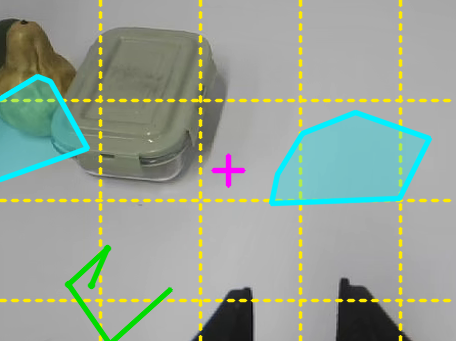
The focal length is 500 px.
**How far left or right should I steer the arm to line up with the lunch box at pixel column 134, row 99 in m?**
Estimate: 0.117 m left.

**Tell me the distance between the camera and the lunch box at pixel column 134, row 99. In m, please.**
0.383 m.

